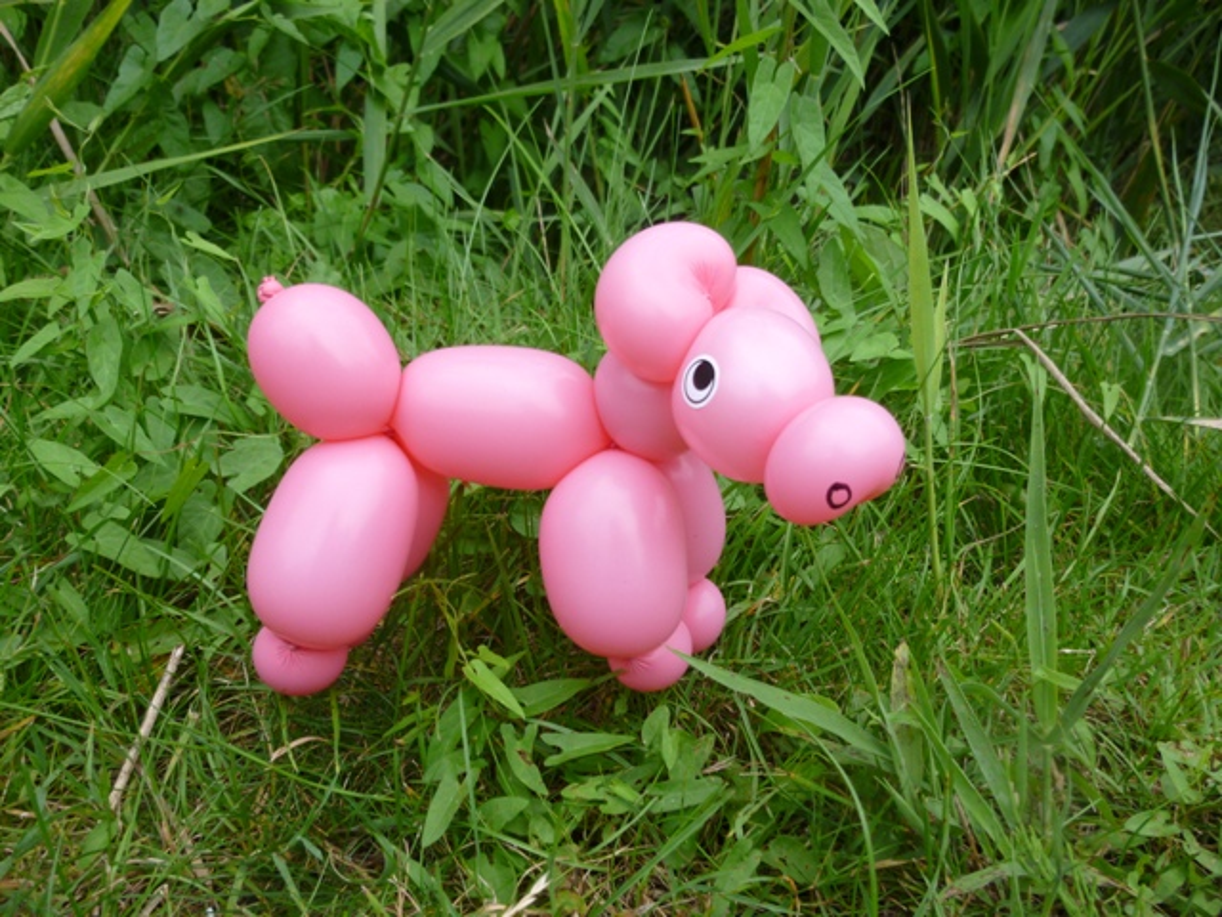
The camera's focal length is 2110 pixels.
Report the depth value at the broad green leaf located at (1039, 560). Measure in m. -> About 0.829 m
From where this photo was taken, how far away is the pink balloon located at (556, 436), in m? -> About 0.838 m
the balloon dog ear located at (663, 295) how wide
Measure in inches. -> About 2.4 in
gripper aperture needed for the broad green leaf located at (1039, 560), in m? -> About 0.011 m
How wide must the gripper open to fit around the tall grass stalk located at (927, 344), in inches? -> About 0.4 in
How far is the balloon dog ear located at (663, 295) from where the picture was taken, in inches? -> About 31.3 in
